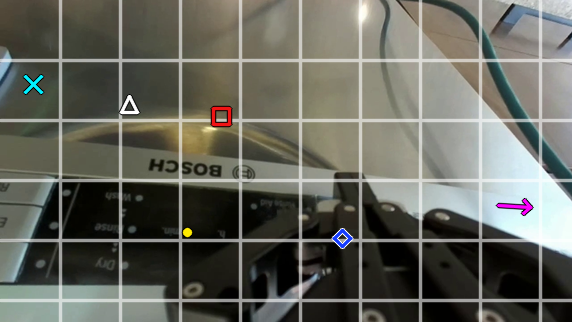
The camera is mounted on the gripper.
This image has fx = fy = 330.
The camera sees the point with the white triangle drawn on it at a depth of 21.2 cm.
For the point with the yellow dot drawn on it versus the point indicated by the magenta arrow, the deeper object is the point indicated by the magenta arrow.
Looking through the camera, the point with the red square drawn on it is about 22.4 cm away.
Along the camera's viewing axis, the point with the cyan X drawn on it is 20.1 cm out.
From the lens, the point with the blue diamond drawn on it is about 10.0 cm away.
